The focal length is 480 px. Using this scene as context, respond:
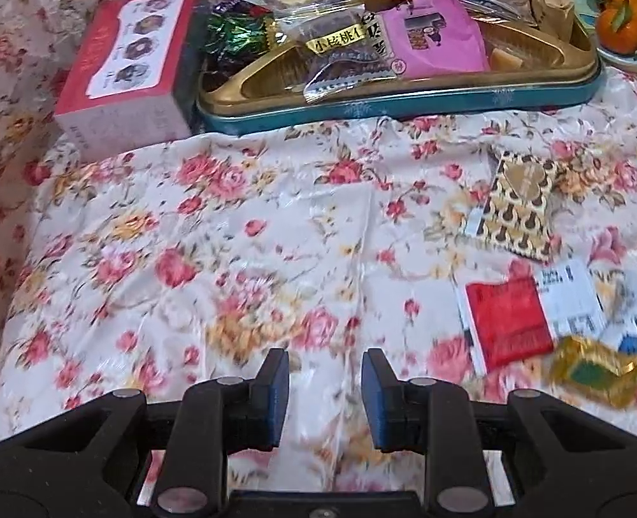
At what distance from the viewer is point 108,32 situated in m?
0.323

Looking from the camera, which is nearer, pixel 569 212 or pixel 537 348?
pixel 537 348

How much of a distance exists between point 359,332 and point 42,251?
239mm

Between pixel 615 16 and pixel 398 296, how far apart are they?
0.943 feet

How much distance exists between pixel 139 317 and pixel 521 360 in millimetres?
209

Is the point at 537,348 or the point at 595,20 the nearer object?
the point at 537,348

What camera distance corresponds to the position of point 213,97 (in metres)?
0.308

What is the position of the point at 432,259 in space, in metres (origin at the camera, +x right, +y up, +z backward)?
(0.062, 0.000, -0.253)

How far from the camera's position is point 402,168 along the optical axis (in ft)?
0.934

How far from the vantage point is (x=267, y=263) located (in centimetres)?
26.9

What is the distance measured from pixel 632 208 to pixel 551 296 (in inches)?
3.67

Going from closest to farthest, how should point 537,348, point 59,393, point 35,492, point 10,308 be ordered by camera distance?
point 35,492 → point 537,348 → point 59,393 → point 10,308

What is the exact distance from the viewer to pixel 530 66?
0.290 m

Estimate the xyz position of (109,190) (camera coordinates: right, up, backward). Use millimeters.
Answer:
(-154, 50, -325)

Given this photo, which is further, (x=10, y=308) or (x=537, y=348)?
(x=10, y=308)

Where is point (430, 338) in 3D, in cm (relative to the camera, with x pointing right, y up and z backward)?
(5.6, -4.0, -23.0)

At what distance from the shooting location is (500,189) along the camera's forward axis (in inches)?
9.69

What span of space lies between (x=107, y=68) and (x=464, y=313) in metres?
0.290

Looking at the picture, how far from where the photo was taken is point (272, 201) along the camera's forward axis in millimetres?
290

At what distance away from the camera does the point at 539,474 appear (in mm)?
66

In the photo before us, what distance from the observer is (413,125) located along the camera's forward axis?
29.7 centimetres

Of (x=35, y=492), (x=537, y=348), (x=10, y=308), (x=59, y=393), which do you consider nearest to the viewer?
(x=35, y=492)

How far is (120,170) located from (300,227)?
0.149m
